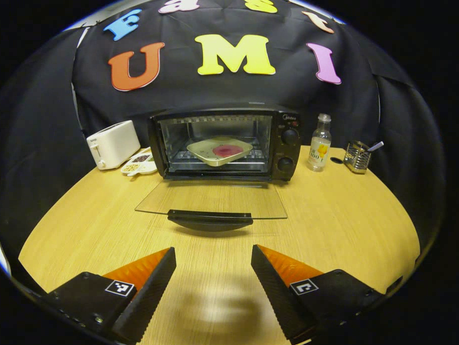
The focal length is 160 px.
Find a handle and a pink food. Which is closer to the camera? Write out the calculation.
Handle: pixel (197, 220), depth ≈ 24.1 cm
Pink food: pixel (224, 150), depth ≈ 39.9 cm
Compare the depths: 24.1 < 39.9
Closer to the camera: handle
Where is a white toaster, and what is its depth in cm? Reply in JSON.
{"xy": [113, 143], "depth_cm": 45.6}
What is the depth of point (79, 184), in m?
0.433
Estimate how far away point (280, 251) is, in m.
0.214
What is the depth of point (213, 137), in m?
0.500
